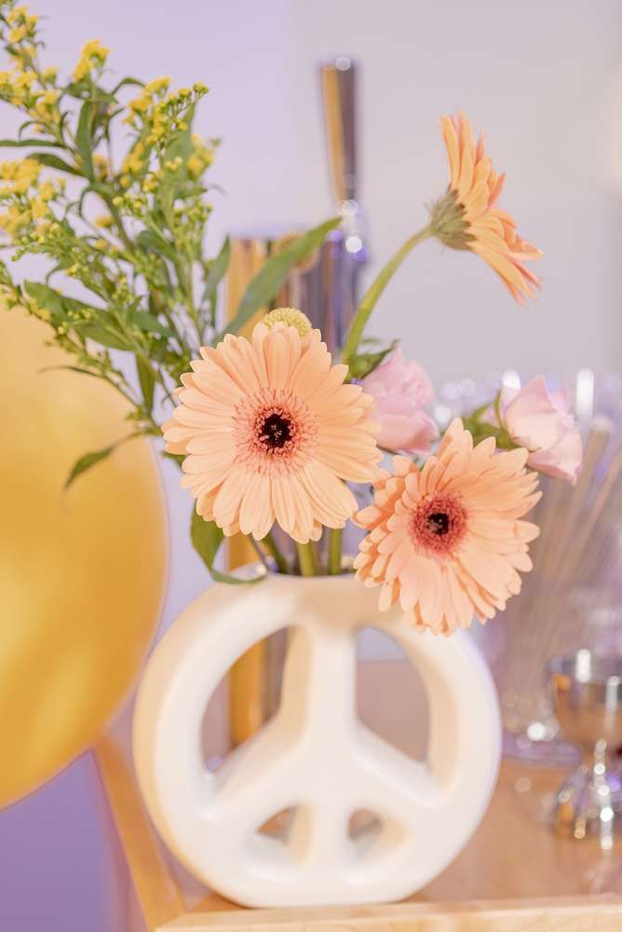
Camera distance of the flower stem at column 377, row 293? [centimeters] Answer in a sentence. The camera is separated from the flower stem at column 377, row 293 by 84.8 centimeters.
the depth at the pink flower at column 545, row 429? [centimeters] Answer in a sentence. From where the picture was taken, the pink flower at column 545, row 429 is about 81.8 centimeters away.
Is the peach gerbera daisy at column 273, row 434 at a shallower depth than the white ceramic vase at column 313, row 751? Yes
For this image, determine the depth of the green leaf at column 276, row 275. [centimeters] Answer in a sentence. From the viewpoint of this photo, the green leaf at column 276, row 275 is 91.3 centimeters away.
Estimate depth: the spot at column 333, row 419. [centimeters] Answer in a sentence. The spot at column 333, row 419 lies at roughly 74.7 centimeters from the camera.
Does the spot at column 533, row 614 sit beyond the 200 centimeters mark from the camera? No
